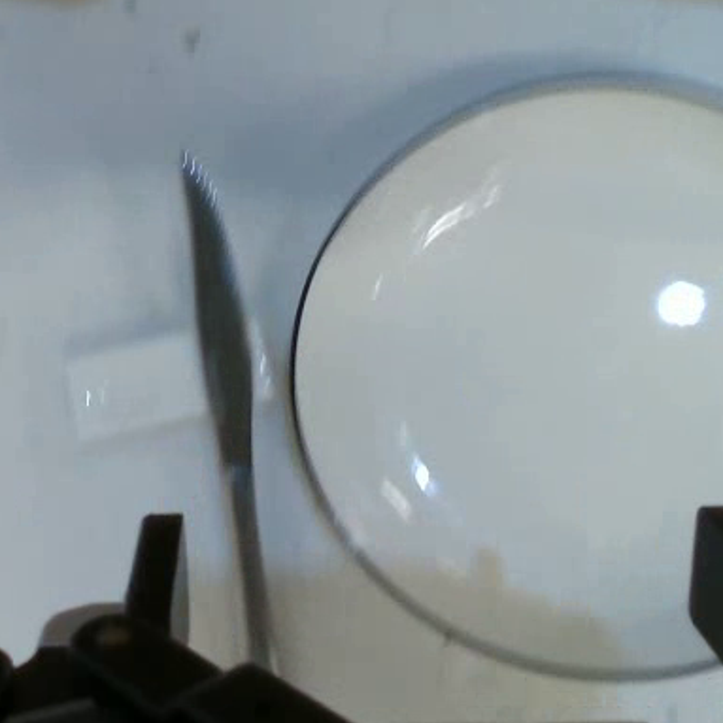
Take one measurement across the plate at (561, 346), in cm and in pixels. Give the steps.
Actual span ~ 18.9 cm
Opposite edges: (560, 87), (560, 672)
Span in pixels = 672 - 87 = 585 px
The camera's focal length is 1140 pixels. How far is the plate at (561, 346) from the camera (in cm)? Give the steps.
Distance from the camera = focal length * actual span / span in pixels = 1140 * 18.9 / 585 = 36.8 cm
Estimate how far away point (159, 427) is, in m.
0.401
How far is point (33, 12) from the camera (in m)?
0.438
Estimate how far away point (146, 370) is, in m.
0.401
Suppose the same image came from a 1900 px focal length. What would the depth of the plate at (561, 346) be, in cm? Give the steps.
Distance from the camera = focal length * actual span / span in pixels = 1900 * 18.9 / 585 = 61.4 cm
